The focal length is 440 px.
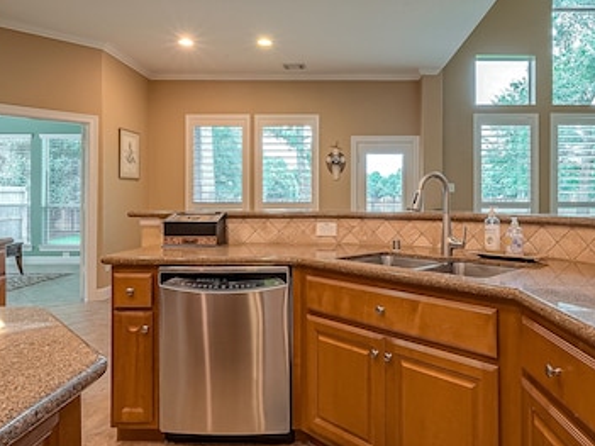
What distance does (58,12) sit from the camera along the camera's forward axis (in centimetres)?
392

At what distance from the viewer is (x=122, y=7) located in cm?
379

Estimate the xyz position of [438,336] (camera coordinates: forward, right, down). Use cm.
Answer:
(147, 49, 38)

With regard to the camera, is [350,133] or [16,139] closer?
[350,133]

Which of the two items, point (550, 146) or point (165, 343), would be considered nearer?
point (165, 343)

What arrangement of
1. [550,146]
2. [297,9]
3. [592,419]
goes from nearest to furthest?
[592,419] < [297,9] < [550,146]

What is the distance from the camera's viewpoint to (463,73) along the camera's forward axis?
5399mm

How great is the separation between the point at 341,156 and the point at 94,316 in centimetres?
335

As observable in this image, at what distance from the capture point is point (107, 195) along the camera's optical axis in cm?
487

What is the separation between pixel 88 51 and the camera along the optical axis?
4.67 meters

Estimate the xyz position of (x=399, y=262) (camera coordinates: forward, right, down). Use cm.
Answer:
(205, 49, 18)

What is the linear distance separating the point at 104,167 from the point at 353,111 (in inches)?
121

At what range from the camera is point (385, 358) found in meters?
1.65

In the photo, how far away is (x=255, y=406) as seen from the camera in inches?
80.9

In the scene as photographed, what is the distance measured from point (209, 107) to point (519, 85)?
13.5 feet

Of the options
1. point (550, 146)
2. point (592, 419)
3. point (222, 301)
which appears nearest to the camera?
point (592, 419)

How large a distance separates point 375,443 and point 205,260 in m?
1.04

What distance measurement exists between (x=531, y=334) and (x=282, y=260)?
109cm

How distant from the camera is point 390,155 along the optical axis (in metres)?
5.68

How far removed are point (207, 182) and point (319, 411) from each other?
14.6 feet

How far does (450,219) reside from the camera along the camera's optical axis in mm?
2085

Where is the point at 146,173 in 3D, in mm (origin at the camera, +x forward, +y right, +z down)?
(5888, -1938, -667)

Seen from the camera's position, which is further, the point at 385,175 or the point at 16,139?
the point at 16,139
